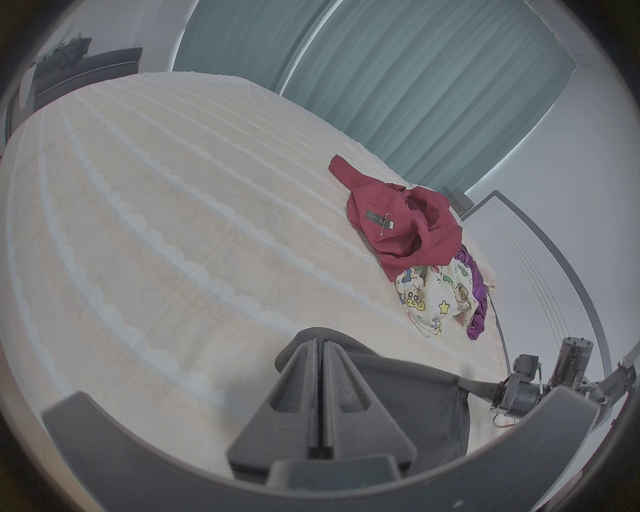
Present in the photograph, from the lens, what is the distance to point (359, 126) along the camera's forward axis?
1.140 meters

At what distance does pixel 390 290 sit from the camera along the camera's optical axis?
25.8cm

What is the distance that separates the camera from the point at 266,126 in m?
0.398

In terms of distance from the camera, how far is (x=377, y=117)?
1059 millimetres

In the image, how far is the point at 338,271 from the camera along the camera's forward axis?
223 mm

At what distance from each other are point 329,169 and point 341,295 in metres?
0.329

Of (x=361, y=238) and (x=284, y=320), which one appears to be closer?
(x=284, y=320)

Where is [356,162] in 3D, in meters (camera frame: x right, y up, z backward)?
(0.143, 0.356, -0.603)

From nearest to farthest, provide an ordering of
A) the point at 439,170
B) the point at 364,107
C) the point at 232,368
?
the point at 232,368 → the point at 364,107 → the point at 439,170

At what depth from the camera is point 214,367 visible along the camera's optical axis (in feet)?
0.337

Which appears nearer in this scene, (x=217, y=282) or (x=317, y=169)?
(x=217, y=282)

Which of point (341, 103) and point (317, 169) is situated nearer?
point (317, 169)

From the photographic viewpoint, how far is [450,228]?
274mm

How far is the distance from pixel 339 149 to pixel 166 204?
0.630 metres

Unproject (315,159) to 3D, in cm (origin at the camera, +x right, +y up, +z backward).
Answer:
(-1.1, 24.7, -40.7)

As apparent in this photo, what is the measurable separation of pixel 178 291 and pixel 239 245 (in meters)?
0.075

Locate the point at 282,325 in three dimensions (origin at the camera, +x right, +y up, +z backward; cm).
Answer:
(-3.4, -6.3, -14.9)

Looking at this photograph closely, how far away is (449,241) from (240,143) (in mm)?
444

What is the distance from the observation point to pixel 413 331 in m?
0.234

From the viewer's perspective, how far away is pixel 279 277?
0.175 meters

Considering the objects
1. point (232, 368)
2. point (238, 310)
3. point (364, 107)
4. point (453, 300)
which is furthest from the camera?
point (364, 107)

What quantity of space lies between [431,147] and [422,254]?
4.695 ft

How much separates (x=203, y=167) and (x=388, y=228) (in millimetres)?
287
